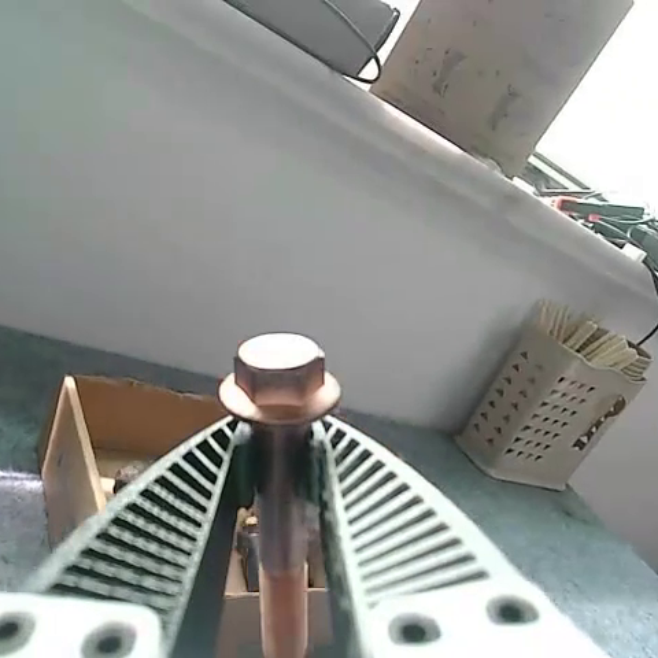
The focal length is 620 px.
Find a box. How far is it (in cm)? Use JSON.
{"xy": [108, 424], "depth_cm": 37.3}
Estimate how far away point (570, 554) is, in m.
0.583
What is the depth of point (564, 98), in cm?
55.5
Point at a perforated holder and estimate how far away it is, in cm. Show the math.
Pixel: (547, 407)
Endpoints: (507, 479), (583, 358)
Size in the image = √((583 - 507)² + (479 - 358)²) = 143 px
True size ≈ 15.4 cm
Depth = focal length · true size / size in the image = 620 · 15.4 / 143 = 66.8 cm
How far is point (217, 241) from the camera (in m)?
0.492
